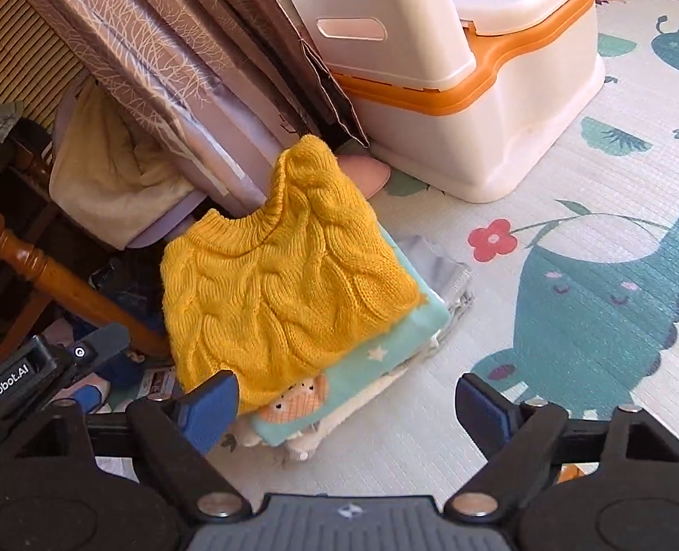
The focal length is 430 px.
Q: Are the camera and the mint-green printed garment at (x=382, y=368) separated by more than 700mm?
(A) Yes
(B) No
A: (B) No
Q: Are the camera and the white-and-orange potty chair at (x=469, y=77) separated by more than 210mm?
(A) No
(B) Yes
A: (B) Yes
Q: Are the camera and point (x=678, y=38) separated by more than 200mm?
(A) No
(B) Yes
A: (B) Yes
